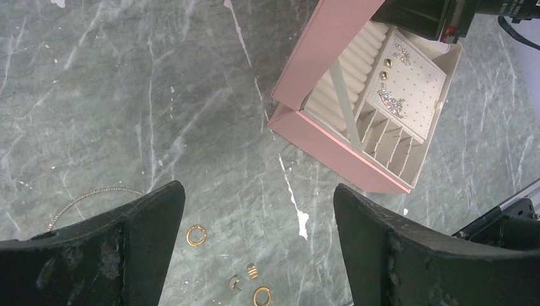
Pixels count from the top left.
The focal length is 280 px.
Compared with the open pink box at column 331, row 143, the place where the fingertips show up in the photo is lower.
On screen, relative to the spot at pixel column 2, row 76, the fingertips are lower.
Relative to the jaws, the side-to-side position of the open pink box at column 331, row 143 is 0.072 m right.
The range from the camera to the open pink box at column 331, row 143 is 0.297 m.
